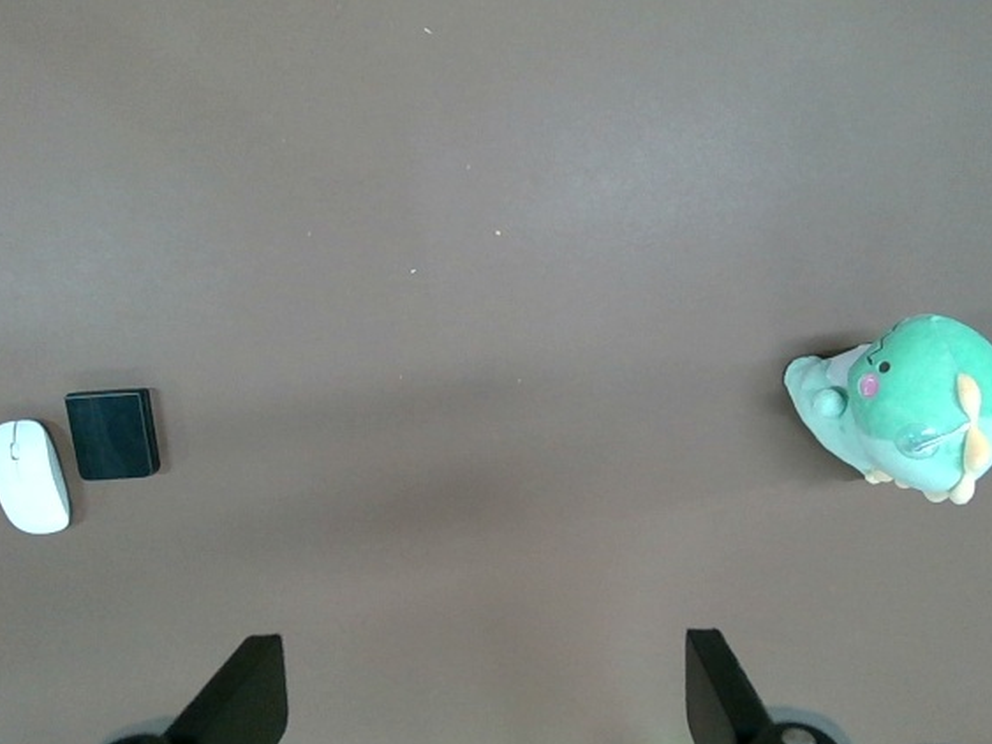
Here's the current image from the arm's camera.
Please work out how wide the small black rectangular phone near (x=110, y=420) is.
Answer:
0.078m.
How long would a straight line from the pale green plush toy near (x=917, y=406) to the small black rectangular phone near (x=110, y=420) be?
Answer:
0.671m.
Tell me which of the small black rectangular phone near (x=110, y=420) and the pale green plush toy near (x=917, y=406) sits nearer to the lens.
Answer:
The pale green plush toy.
